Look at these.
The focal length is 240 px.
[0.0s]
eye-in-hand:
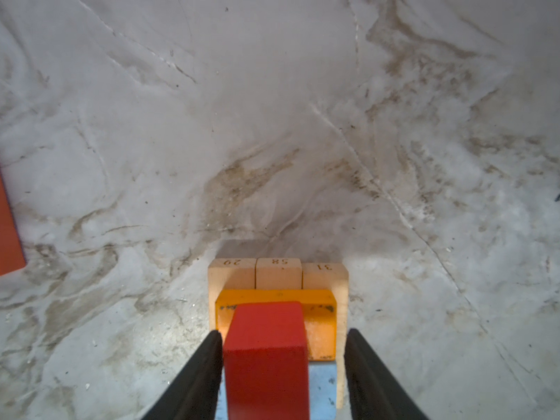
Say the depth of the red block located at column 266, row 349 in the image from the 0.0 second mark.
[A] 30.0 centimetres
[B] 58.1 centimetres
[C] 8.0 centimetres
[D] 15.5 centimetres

C

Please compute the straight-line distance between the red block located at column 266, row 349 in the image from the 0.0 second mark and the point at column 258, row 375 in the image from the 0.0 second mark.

0.8 centimetres.

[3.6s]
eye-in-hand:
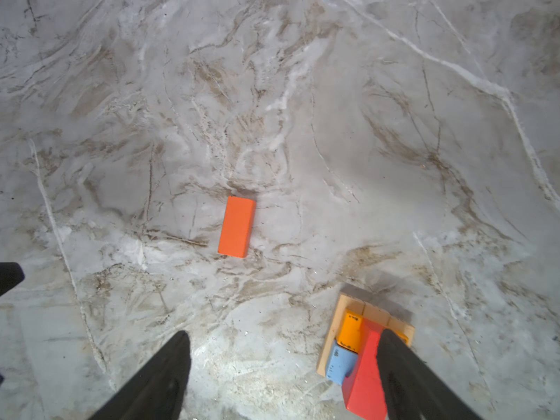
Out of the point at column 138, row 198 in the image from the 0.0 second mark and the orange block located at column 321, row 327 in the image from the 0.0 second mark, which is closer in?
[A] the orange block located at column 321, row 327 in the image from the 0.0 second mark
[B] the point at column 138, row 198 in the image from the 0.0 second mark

A

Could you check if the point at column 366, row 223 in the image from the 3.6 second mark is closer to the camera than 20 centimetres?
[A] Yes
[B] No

B

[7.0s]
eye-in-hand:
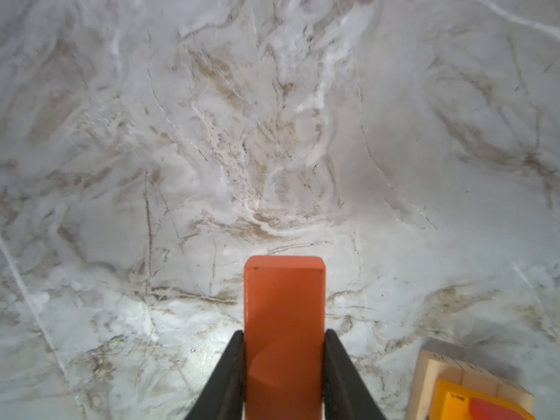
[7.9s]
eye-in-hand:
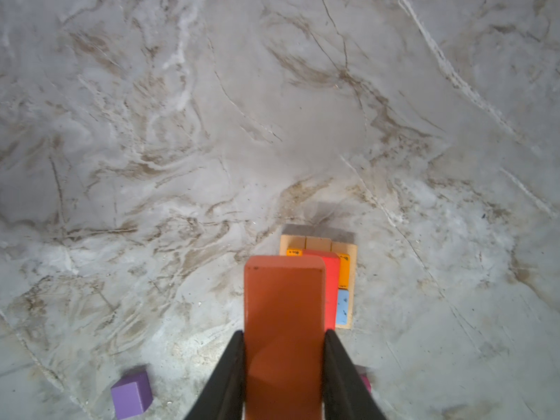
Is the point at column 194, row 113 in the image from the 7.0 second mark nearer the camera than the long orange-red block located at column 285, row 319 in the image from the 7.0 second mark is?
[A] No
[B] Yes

A

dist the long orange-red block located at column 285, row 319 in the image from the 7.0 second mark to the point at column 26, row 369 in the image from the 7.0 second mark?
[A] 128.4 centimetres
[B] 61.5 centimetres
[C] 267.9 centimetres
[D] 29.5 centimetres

D

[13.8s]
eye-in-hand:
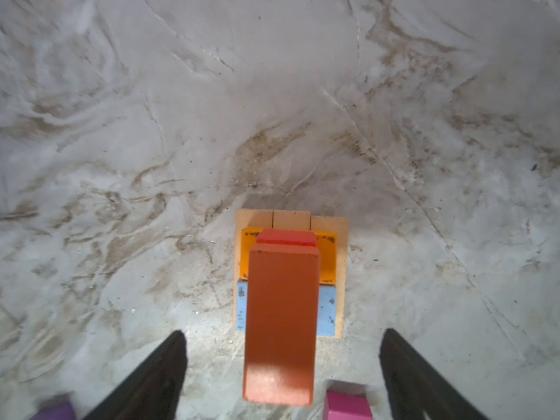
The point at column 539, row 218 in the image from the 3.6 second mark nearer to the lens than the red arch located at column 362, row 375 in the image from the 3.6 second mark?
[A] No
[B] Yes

A

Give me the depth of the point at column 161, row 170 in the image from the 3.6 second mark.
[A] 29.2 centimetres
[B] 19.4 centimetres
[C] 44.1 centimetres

A

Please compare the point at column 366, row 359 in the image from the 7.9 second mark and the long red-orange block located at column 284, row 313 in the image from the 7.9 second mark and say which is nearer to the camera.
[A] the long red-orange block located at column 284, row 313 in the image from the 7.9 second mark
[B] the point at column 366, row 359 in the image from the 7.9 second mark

A

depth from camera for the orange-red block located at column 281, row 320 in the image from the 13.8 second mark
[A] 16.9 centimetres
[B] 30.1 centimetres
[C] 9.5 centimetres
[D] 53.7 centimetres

C

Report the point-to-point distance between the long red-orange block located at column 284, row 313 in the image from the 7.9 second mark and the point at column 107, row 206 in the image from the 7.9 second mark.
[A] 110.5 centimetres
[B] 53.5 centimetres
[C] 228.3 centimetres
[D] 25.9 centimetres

D

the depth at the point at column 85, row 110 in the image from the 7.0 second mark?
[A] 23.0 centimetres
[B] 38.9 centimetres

A

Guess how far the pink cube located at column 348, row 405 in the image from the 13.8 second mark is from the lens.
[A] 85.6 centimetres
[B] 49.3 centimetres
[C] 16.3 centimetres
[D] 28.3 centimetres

C

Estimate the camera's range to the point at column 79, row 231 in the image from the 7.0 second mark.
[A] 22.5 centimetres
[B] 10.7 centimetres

A

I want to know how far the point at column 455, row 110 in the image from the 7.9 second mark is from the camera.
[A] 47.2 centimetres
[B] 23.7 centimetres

B

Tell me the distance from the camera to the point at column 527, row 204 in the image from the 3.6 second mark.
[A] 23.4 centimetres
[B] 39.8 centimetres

A

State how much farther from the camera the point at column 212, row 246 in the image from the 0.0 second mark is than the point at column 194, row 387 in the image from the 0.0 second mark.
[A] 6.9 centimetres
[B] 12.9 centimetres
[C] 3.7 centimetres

A

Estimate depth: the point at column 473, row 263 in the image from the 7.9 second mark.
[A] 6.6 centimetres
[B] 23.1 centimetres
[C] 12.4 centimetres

B

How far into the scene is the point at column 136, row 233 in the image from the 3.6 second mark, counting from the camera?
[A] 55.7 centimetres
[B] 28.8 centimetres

B

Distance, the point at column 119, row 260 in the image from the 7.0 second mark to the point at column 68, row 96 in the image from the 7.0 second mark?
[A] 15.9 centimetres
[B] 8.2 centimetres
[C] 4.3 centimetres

A

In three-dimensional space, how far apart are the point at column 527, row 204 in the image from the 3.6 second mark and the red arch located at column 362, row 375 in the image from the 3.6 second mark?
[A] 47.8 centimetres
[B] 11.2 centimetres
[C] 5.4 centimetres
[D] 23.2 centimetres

D

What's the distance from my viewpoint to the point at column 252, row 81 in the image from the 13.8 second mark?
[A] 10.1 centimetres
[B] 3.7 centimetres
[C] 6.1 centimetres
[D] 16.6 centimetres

D

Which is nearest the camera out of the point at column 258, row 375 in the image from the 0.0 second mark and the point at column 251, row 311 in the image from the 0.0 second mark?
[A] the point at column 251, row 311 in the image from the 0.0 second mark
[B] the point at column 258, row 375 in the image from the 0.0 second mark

B

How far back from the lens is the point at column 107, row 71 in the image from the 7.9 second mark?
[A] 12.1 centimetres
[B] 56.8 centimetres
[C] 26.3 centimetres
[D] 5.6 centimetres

C

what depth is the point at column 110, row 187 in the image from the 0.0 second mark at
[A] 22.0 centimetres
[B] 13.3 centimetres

B

